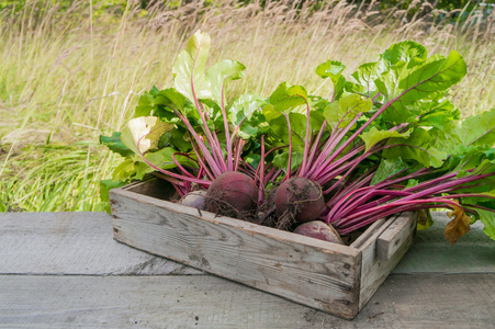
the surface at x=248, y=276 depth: 88.7 cm
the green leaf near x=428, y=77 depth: 90.9 cm
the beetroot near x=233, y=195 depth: 91.0 cm
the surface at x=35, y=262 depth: 98.3 cm
